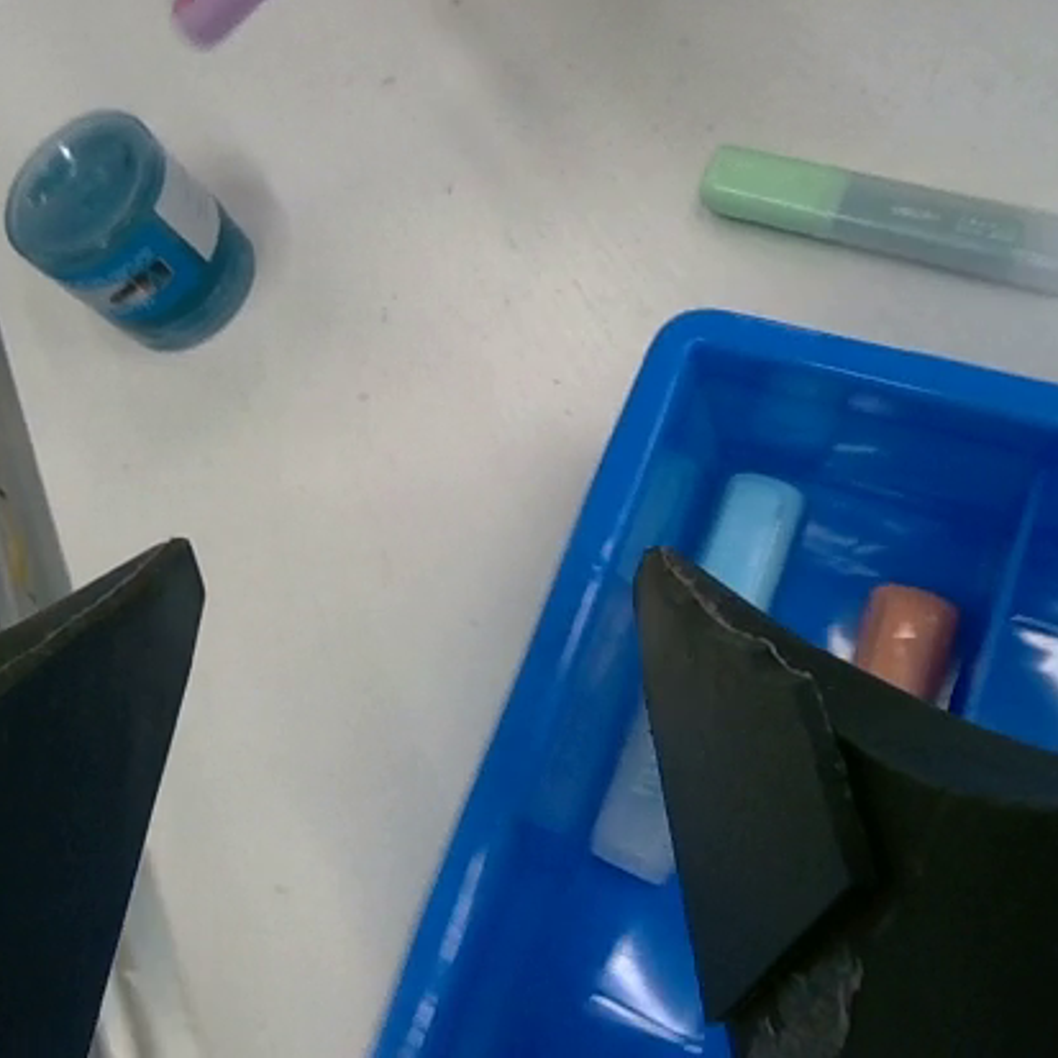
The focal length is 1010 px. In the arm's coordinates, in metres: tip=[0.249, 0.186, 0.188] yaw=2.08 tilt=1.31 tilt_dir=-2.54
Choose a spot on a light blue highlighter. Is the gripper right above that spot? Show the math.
Light blue highlighter: at (751, 529)
Spot straight below the gripper: (558, 679)
Error right in the image ≈ 0.043 m
Error up in the image ≈ 0.050 m
Image right, in the arm's axes = (cos(yaw), sin(yaw)) = (cos(2.08), sin(2.08)) = (-0.487, 0.873)
Image up, in the arm's axes = (-sin(yaw), cos(yaw)) = (-0.873, -0.487)
Move = error right × image right + error up × image up = 0.043 × (-0.487, 0.873) + 0.050 × (-0.873, -0.487) = (-0.065, 0.013) m
Target = tip + move = (0.249, 0.186) + (-0.065, 0.013) = (0.184, 0.199) m
Distance to move = √((-0.065)² + 0.013²) = 0.066 m
Lined up (within 0.02 m)? 0.066 ≥ 0.02, so no
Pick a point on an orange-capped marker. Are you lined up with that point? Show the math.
Orange-capped marker: at (903, 639)
Spot straight below the gripper: (558, 679)
Error right in the image ≈ 0.078 m
Error up in the image ≈ 0.017 m
Image right, in the arm's axes = (cos(yaw), sin(yaw)) = (cos(2.08), sin(2.08)) = (-0.487, 0.873)
Image up, in the arm's axes = (-sin(yaw), cos(yaw)) = (-0.873, -0.487)
Move = error right × image right + error up × image up = 0.078 × (-0.487, 0.873) + 0.017 × (-0.873, -0.487) = (-0.053, 0.060) m
Target = tip + move = (0.249, 0.186) + (-0.053, 0.060) = (0.196, 0.246) m
Distance to move = √((-0.053)² + 0.060²) = 0.080 m
Lined up (within 0.02 m)? 0.080 ≥ 0.02, so no
